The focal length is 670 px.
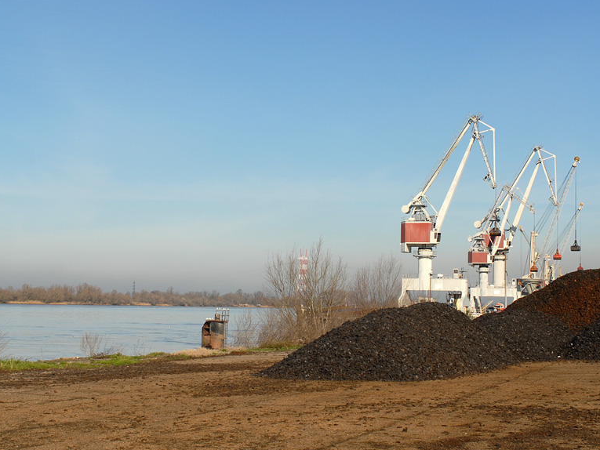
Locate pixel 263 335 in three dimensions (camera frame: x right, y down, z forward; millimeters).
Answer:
(-1671, 5093, 30834)

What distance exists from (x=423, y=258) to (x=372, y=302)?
81.9 ft

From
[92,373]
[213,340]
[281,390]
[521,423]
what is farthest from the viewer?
[213,340]

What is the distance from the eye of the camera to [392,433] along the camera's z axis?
30.2ft

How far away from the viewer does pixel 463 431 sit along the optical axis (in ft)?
30.8

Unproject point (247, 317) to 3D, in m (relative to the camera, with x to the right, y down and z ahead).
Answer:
(-2.66, 4.70, 33.71)

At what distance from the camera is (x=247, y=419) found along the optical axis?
1041 cm

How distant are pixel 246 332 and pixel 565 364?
15333 millimetres

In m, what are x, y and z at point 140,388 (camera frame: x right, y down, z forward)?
(-3.44, 3.54, 14.33)

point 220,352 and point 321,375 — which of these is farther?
point 220,352

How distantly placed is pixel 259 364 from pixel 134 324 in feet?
172

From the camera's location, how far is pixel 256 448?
822cm

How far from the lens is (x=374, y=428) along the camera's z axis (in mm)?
9619

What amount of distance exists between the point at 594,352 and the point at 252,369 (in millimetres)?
11206

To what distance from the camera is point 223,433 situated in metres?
9.20

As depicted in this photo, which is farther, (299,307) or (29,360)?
(299,307)

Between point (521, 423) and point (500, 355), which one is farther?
point (500, 355)

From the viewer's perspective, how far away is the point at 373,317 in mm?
18911

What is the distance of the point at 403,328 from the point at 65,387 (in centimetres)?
892

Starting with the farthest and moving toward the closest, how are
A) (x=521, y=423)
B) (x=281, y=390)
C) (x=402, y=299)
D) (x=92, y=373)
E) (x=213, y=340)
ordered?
(x=402, y=299), (x=213, y=340), (x=92, y=373), (x=281, y=390), (x=521, y=423)

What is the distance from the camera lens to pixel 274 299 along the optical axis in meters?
31.6

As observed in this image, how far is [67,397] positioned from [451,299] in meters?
69.1

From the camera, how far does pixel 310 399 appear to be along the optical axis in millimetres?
12771
